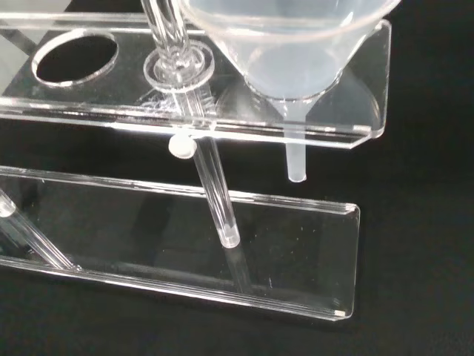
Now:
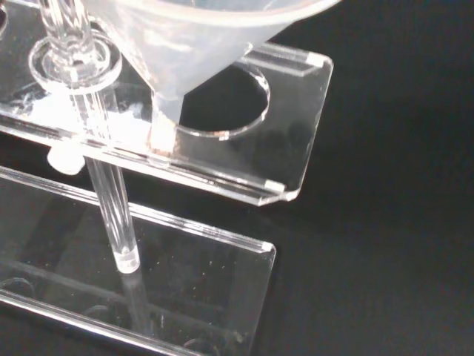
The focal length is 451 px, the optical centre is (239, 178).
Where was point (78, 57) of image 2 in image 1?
[180, 63]
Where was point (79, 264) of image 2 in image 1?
[190, 246]
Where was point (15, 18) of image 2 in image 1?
[123, 43]
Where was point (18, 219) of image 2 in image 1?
[132, 217]
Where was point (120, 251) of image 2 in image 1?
[223, 229]
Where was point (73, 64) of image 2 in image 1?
[177, 69]
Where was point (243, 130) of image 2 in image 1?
[323, 93]
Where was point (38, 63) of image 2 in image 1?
[151, 72]
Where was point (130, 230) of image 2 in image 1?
[230, 208]
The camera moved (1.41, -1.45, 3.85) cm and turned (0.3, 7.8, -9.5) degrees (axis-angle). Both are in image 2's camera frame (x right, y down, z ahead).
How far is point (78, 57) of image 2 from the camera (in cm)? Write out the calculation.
Same point in image 1: (180, 63)
Lens distortion: small
Corrected for the turn = (180, 63) rotated by (-0.3, -7.8, 9.5) degrees = (137, 49)
Parallax in x = 137 - 78 = 59 px
Pixels from centre = 137 - 239 = -102 px
Depth = (focal length * move right - pixels from centre * move ahead) / parallax = (451 * 1.41 - (-102) * 3.85) / 59 = (635.91 - (-392.7)) / 59 = 1028.61 / 59 = 17.4 cm
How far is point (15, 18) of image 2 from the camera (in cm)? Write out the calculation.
Same point in image 1: (123, 43)
Lens distortion: small
Corrected for the turn = (123, 43) rotated by (-0.3, -7.8, 9.5) degrees = (81, 17)
Parallax in x = 81 - 15 = 66 px
Pixels from centre = 81 - 239 = -158 px
Depth = (focal length * move right - pixels from centre * move ahead) / parallax = (451 * 1.41 - (-158) * 3.85) / 66 = (635.91 - (-608.3)) / 66 = 1244.21 / 66 = 18.9 cm
